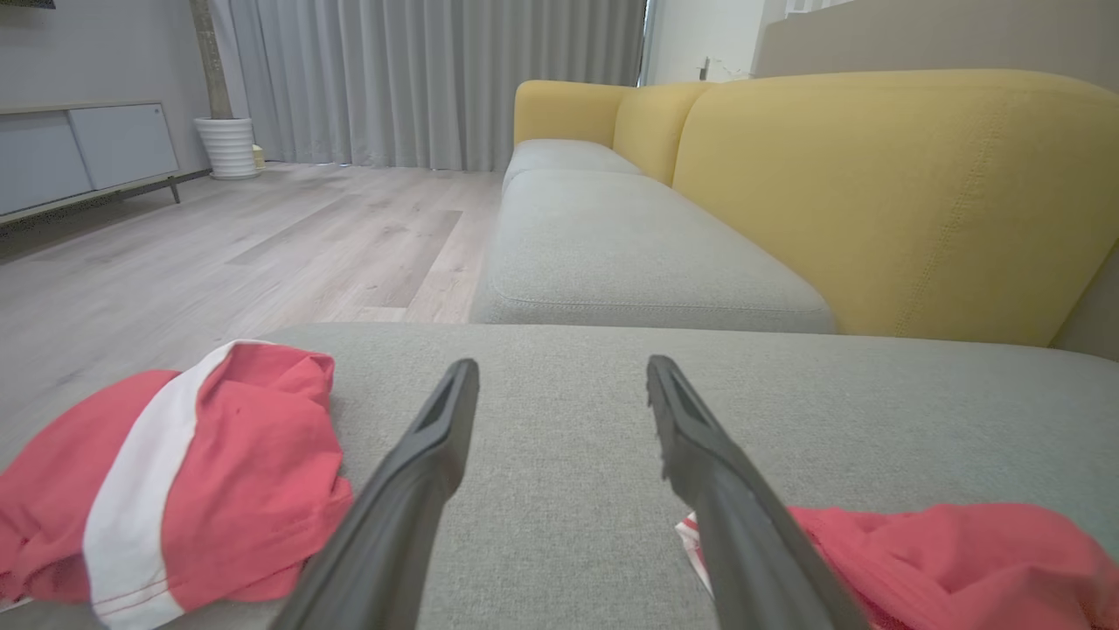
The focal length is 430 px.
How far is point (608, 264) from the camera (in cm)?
67.1
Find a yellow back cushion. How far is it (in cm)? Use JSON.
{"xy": [654, 108], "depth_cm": 179.9}
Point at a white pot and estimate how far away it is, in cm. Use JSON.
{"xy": [227, 134], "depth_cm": 264.0}
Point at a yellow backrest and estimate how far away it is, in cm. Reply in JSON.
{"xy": [919, 185], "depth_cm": 57.0}
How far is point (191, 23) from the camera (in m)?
2.504
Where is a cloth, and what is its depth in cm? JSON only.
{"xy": [177, 497], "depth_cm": 18.8}
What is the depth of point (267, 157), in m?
3.429
